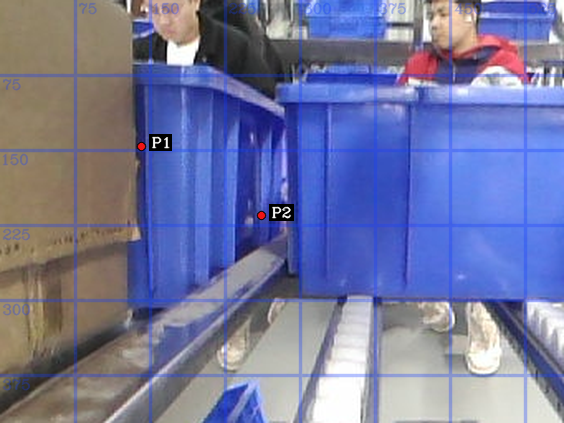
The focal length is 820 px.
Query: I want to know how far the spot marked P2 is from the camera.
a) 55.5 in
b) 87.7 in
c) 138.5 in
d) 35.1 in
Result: d
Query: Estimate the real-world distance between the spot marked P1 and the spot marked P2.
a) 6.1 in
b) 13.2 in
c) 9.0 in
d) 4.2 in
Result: b
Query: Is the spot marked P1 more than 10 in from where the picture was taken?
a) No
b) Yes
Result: b
